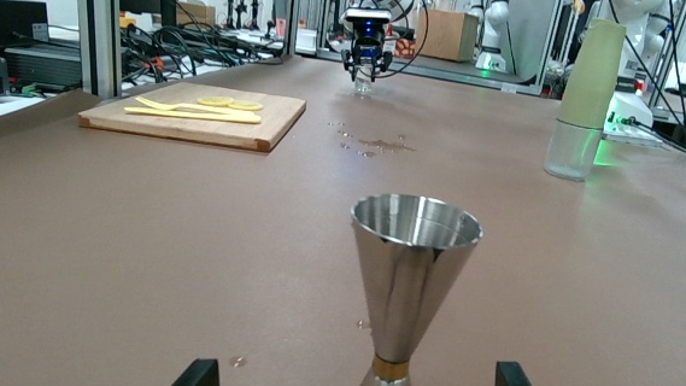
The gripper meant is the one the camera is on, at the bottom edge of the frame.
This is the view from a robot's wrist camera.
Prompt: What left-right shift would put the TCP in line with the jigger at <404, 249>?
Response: 1.5 cm right

